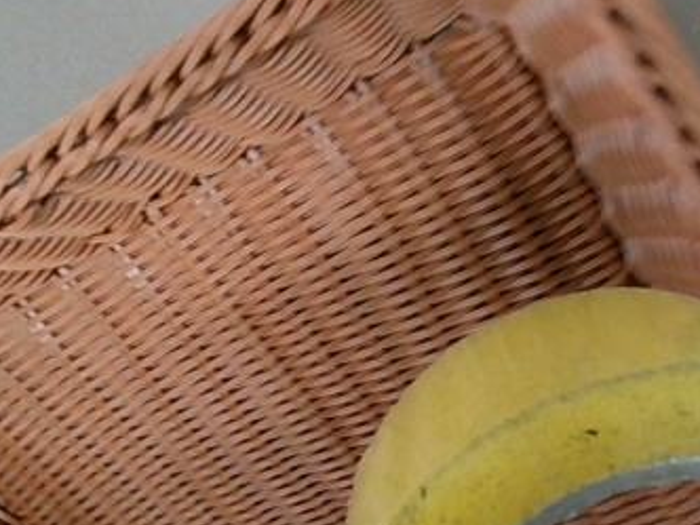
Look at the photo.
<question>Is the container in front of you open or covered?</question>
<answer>Open, with no lid in view</answer>
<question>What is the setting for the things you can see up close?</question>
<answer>Inside a woven wicker-style basket</answer>
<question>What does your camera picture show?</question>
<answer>It shows a close-up of a tan woven basket with a yellow ring-shaped object, which looks like a roll of tape, at the lower right.</answer>
<question>What depth would a depth sensor at the camera report for the spot at (x=64, y=49)?</question>
<answer>Approximately 0.275 m.</answer>
<question>How far is the spot at (x=300, y=167) from me, looking through this camera?</question>
<answer>Approximately 0.275 m.</answer>
<question>Give me the range from the camera to the tape at (x=684, y=504).</question>
<answer>Approximately 0.280 m.</answer>
